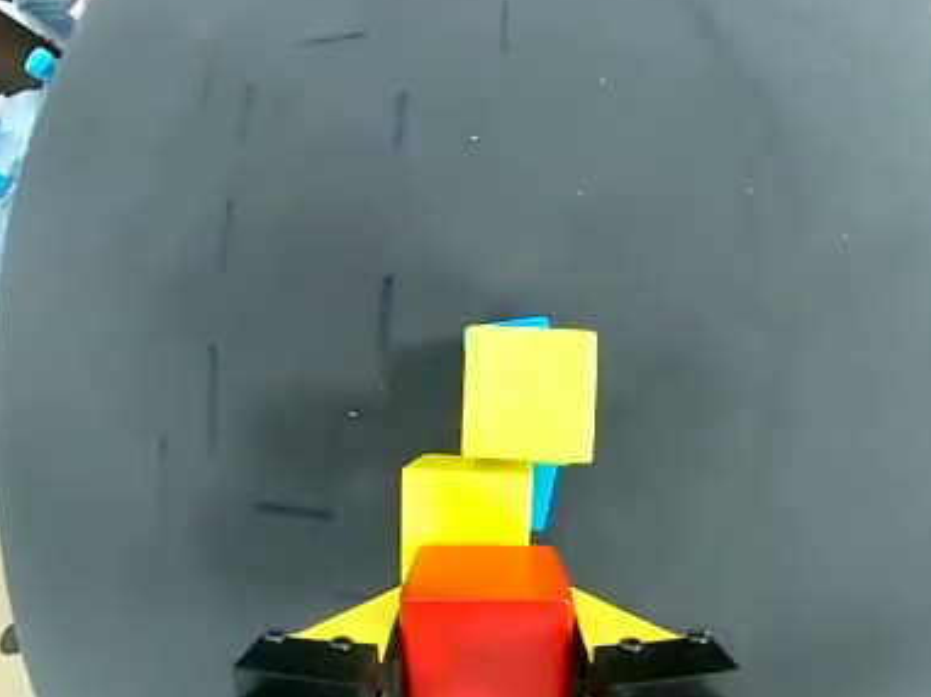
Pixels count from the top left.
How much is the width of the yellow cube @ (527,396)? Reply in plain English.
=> The breadth of the yellow cube @ (527,396) is about 0.030m.
